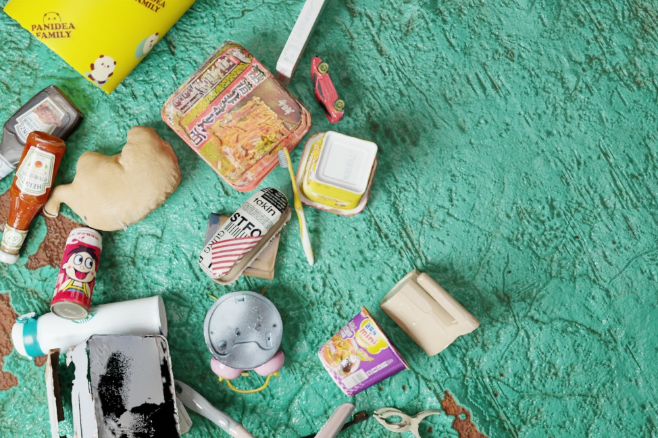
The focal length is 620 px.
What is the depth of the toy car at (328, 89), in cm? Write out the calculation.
Edges: (312, 57), (339, 121)
Actual size ≈ 10.7 cm
Apparent size = √((339 − 312)² + (121 − 57)²) = 69 px
Depth = focal length × actual size / apparent size = 620 × 10.7 / 69 = 96.1 cm
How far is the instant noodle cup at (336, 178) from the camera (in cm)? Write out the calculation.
Edges: (346, 135), (324, 210)
Actual size ≈ 11.5 cm
Apparent size = √((346 − 324)² + (210 − 135)²) = 78 px
Depth = focal length × actual size / apparent size = 620 × 11.5 / 78 = 91.4 cm
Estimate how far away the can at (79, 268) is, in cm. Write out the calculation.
Edges: (87, 227), (68, 319)
Actual size ≈ 14.0 cm
Apparent size = √((87 − 68)² + (319 − 227)²) = 94 px
Depth = focal length × actual size / apparent size = 620 × 14.0 / 94 = 92.3 cm
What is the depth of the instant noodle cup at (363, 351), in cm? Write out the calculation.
Edges: (362, 307), (408, 369)
Actual size ≈ 11.3 cm
Apparent size = √((408 − 362)² + (369 − 307)²) = 77 px
Depth = focal length × actual size / apparent size = 620 × 11.3 / 77 = 91.0 cm
